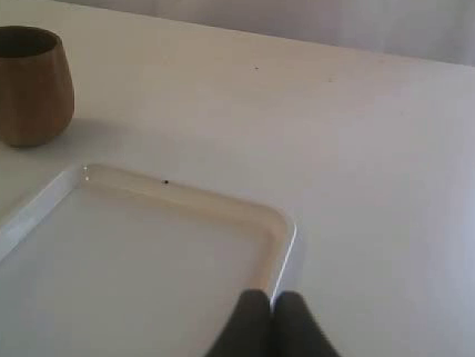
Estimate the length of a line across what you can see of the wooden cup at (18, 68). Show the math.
True size ≈ 9.6 cm
Edge pixels: (14, 26), (26, 146)
Size in the image = √((26 - 14)² + (146 - 26)²) = 121 px
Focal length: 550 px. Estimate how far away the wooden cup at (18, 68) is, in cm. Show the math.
Distance = focal length × true size / size in the image = 550 × 9.6 / 121 = 43.6 cm
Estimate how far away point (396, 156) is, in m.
0.496
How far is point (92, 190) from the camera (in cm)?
40.8
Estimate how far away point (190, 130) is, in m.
0.496
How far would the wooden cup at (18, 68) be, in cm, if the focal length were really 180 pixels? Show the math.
Distance = focal length × true size / size in the image = 180 × 9.6 / 121 = 14.3 cm
